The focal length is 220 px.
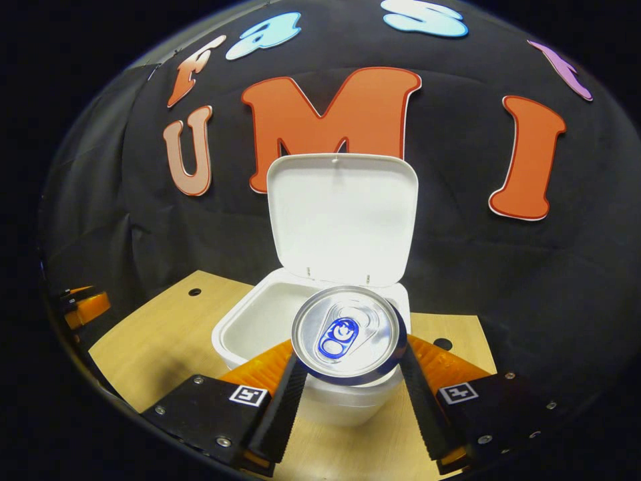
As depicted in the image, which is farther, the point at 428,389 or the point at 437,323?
the point at 437,323

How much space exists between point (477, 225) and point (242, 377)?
0.441 metres

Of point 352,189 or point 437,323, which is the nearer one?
point 352,189

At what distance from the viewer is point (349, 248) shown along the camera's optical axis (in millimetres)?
271

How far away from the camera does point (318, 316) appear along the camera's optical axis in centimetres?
11.8

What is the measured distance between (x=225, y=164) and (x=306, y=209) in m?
0.322

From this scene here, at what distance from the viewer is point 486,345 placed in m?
0.344

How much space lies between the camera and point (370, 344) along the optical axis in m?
0.100

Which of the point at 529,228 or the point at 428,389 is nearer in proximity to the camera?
the point at 428,389

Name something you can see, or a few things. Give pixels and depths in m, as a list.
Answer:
- blue pop can (349, 333): 0.107 m
- open lid (342, 214): 0.252 m
- bin (242, 323): 0.222 m

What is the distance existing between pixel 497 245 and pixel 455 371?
0.405 m

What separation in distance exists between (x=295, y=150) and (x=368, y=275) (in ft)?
0.930

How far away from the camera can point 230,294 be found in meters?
0.657

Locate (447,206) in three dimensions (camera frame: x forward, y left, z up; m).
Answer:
(0.340, -0.232, 0.073)

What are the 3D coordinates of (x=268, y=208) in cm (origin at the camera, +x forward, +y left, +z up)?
(47.2, 12.0, 8.3)

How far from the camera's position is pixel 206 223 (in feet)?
1.921

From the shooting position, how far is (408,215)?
224 mm

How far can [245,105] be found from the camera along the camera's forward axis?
0.346 m
